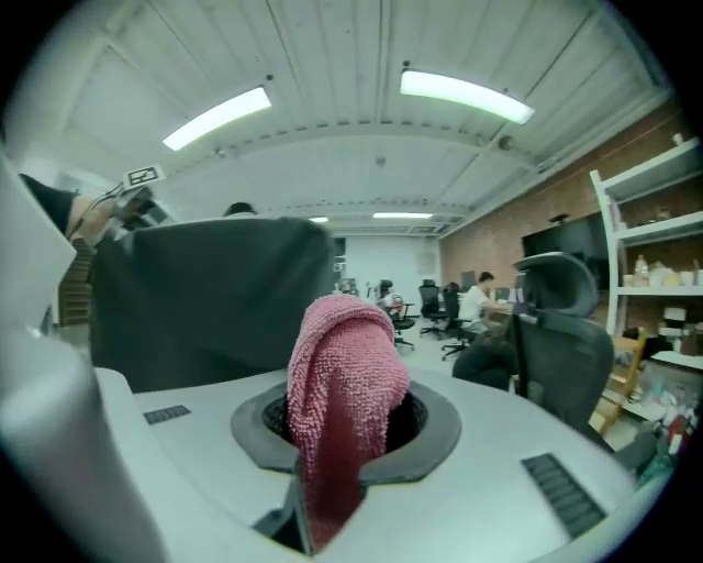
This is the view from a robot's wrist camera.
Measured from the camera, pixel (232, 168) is 2.06 m away.
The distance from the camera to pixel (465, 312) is 1.98 m.
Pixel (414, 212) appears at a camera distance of 3.23 m.
